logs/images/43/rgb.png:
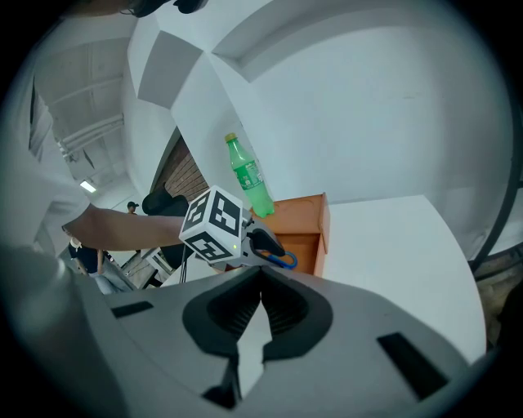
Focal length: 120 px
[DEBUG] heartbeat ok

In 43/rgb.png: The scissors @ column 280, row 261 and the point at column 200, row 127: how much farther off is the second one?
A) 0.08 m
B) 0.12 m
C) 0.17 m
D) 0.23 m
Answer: D
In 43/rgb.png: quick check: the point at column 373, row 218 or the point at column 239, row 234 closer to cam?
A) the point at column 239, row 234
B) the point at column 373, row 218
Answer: A
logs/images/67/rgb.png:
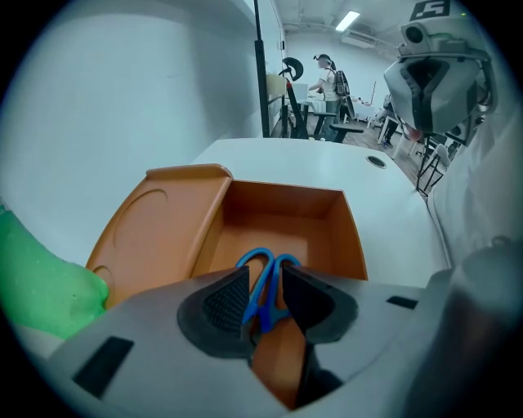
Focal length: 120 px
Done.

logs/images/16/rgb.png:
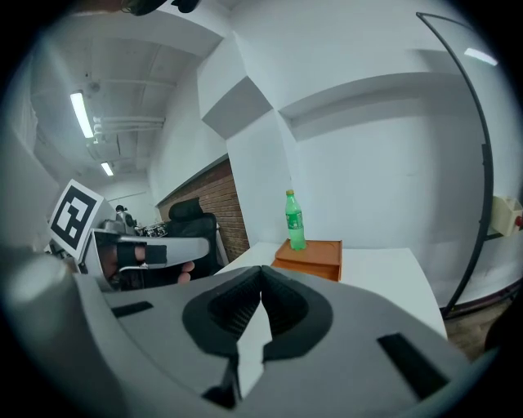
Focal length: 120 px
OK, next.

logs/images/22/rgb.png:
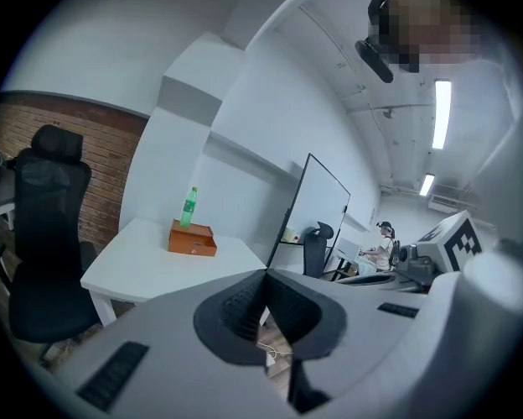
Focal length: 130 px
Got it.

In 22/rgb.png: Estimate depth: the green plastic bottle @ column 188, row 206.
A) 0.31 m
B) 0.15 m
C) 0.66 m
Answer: C
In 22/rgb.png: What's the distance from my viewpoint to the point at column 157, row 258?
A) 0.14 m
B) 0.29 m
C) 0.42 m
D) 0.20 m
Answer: C
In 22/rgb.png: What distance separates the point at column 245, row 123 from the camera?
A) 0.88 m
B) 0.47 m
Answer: A
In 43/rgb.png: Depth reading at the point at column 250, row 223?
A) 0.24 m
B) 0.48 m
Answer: A
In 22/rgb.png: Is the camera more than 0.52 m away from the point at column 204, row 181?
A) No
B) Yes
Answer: B
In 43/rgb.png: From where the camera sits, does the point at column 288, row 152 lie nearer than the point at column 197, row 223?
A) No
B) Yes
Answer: A
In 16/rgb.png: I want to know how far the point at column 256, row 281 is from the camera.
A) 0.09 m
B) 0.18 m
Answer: A
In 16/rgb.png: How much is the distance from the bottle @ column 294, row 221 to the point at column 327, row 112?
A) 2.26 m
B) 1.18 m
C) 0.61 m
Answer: C
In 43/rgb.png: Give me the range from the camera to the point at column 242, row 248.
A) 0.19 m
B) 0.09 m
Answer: A
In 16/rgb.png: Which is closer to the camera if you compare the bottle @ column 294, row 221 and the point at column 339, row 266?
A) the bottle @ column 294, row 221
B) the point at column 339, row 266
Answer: B
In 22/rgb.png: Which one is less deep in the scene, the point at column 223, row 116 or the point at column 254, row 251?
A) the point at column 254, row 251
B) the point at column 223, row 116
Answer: B
